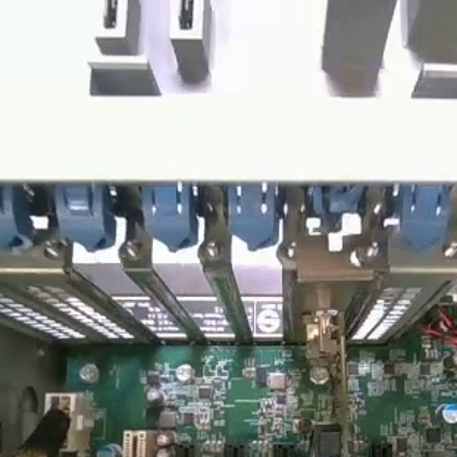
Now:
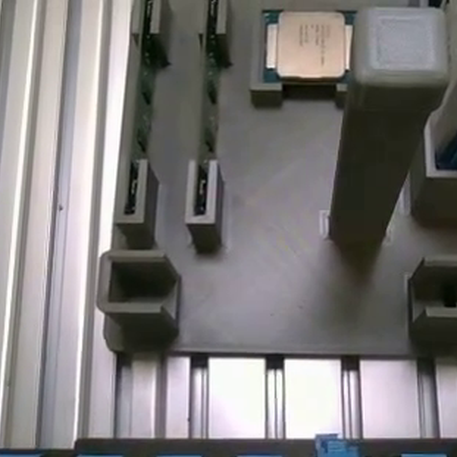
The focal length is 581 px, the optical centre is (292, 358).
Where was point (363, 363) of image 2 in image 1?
hidden
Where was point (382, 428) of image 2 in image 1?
hidden
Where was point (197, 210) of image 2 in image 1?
[183, 26]
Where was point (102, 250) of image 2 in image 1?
hidden
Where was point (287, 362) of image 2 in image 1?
hidden
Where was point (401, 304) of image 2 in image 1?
hidden
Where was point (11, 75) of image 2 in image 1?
out of view
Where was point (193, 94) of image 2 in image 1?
out of view
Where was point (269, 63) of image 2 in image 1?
out of view
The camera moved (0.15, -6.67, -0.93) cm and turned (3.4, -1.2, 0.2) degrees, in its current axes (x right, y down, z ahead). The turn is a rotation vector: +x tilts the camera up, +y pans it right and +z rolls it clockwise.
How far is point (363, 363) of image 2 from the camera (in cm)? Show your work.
In image 1: hidden, so can't triangulate
Estimated depth ≈ 30.2 cm
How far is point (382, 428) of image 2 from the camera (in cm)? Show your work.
In image 1: hidden, so can't triangulate
Estimated depth ≈ 29.5 cm
